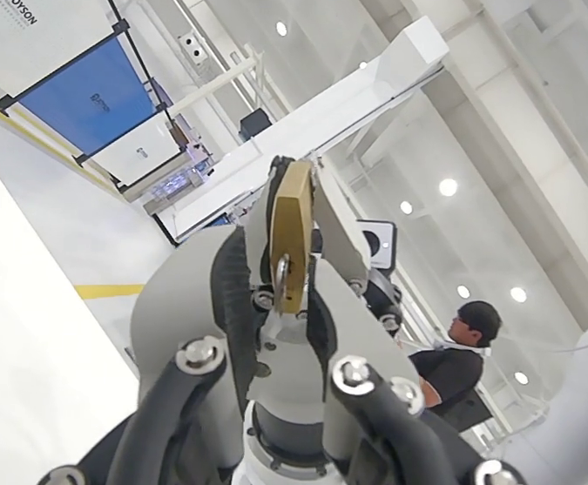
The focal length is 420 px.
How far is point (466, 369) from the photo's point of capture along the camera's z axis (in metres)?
1.783

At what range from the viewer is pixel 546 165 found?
6.139 metres

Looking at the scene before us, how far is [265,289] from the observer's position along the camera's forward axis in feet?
0.490

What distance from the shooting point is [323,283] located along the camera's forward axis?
0.433ft

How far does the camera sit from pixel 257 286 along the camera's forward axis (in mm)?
149

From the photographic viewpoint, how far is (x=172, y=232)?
601.8 centimetres

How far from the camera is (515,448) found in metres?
0.523

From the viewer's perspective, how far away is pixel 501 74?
248.09 inches

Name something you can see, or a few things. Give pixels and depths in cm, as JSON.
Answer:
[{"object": "brass key", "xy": [291, 225], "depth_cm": 14.0}]
